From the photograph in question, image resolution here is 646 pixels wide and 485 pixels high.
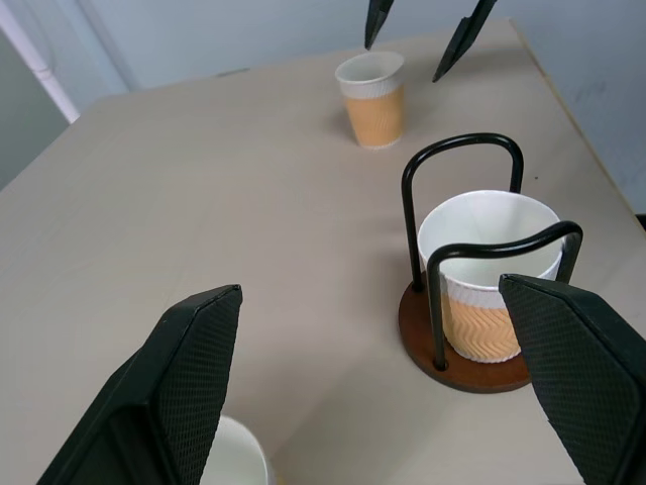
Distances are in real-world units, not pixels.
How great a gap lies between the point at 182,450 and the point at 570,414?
0.071 m

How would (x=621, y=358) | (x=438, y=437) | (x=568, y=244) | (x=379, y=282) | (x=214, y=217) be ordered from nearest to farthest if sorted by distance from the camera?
1. (x=621, y=358)
2. (x=568, y=244)
3. (x=438, y=437)
4. (x=379, y=282)
5. (x=214, y=217)

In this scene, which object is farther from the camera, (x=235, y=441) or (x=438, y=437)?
(x=438, y=437)

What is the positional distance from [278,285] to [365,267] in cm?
7.4

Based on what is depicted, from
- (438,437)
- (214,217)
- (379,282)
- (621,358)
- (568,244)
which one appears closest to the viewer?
(621,358)

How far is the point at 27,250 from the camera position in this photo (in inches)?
18.13

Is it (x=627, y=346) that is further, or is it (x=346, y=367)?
(x=346, y=367)

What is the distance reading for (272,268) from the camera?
34.7 cm

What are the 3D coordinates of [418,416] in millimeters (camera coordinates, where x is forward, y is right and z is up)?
(246, 58, -106)

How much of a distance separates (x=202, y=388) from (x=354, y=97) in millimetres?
359

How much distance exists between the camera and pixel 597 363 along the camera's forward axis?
67 millimetres

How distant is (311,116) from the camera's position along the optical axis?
49.7cm

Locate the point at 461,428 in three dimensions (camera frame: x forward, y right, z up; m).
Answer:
(0.237, 0.082, -0.110)

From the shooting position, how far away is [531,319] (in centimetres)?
9.0

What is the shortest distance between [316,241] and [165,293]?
14.5 cm

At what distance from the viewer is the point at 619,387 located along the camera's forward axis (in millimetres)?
61

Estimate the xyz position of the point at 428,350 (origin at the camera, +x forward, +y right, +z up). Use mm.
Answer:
(258, 67, -68)

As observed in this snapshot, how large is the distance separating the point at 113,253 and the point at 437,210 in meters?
0.342

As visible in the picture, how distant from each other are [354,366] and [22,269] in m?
0.395

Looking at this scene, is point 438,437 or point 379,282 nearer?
point 438,437

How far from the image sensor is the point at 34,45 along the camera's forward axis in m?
0.733

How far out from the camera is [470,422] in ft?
0.781

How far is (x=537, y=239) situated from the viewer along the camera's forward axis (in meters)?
0.161
